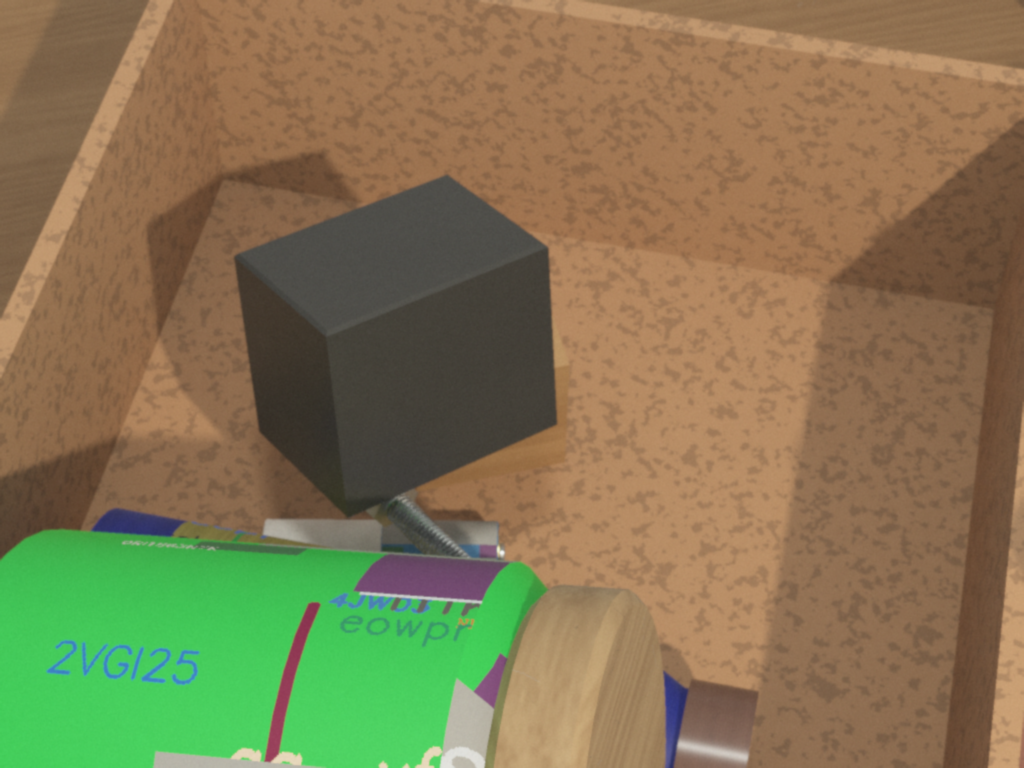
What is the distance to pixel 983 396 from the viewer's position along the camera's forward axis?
1.691 ft

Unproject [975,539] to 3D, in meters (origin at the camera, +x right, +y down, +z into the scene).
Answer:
(0.098, 0.033, 0.473)

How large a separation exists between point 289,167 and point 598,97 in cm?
8.5

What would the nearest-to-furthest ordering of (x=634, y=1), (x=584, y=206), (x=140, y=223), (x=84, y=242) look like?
(x=84, y=242) < (x=140, y=223) < (x=584, y=206) < (x=634, y=1)

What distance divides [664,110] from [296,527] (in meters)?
0.125

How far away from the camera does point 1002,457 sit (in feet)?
1.463

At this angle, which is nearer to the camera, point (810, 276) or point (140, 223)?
point (140, 223)

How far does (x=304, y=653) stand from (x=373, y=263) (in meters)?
0.102

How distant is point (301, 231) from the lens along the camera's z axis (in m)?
0.425

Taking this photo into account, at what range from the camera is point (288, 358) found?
415 millimetres

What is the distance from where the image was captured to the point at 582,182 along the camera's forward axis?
0.528 m

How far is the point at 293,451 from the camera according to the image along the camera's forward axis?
16.97 inches

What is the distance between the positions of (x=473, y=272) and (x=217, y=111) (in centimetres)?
14.8

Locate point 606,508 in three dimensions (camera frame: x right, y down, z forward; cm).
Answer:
(2.1, 2.7, 49.5)

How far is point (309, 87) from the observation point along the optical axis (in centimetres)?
52.3

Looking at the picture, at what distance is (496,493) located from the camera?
1.632 ft

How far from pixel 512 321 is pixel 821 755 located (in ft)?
0.375

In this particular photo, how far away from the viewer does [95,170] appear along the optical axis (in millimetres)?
458

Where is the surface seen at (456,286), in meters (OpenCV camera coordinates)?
(-0.010, -0.018, 0.408)

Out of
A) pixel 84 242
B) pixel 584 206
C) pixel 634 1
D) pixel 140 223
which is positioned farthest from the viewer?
pixel 634 1

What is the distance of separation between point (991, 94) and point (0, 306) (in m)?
0.236

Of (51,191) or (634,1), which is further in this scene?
(634,1)

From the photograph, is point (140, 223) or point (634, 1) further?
point (634, 1)
